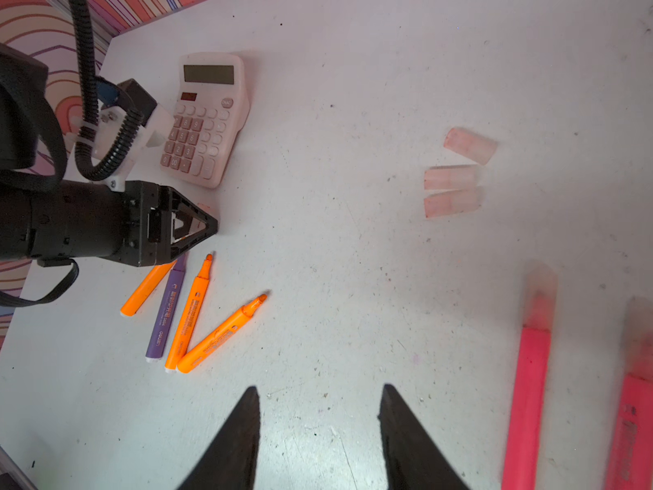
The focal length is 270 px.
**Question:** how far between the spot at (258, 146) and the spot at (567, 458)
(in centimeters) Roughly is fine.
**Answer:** 35cm

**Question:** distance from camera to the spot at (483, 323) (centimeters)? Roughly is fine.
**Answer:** 20cm

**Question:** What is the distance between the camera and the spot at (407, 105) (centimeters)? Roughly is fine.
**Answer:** 26cm

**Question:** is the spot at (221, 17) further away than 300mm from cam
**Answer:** yep

